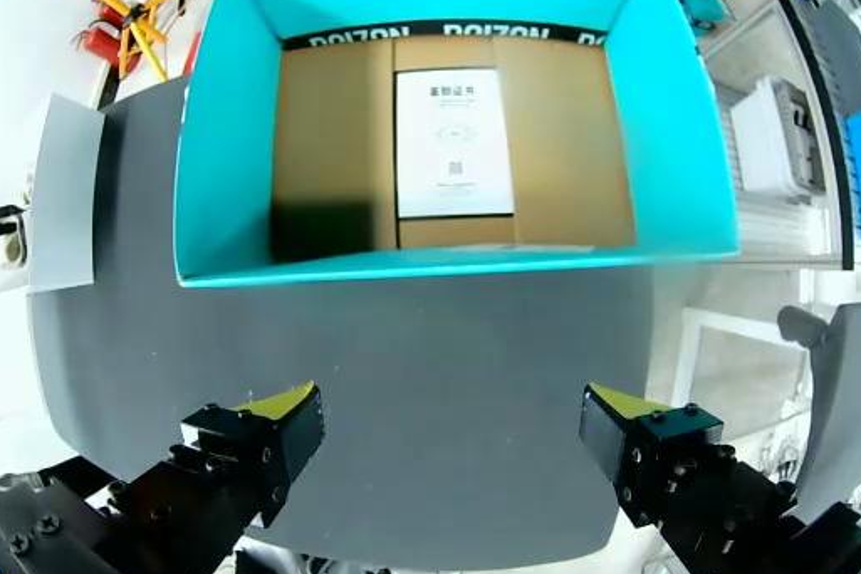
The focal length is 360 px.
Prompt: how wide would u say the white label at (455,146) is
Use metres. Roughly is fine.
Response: 0.11

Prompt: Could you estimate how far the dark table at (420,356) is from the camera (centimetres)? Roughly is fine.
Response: 35

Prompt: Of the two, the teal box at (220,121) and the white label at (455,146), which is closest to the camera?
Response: teal box

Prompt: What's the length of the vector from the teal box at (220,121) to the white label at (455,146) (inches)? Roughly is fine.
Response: 9

